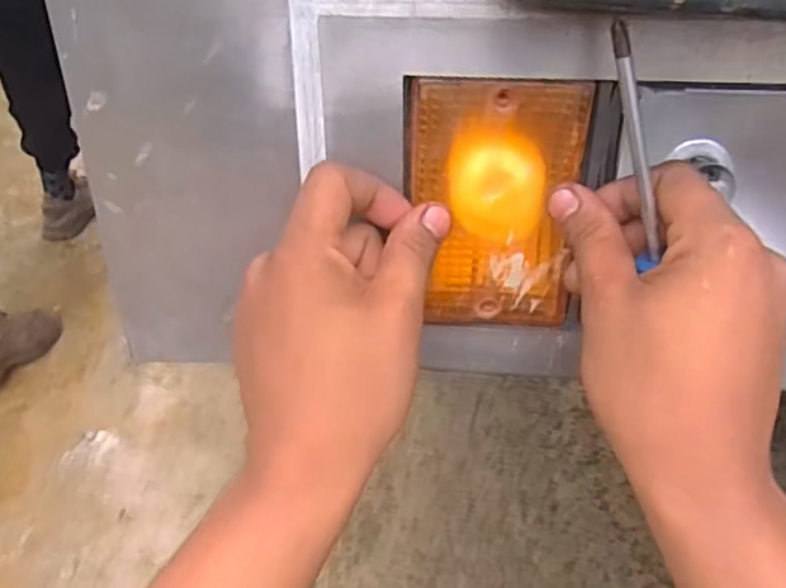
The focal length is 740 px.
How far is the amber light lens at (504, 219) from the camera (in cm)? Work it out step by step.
Edge pixels: (500, 80), (500, 323)
Actual size: about 11.1 cm
Apparent size = 323 - 80 = 243 px
Distance = focal length * actual size / apparent size = 740 * 11.1 / 243 = 33.8 cm
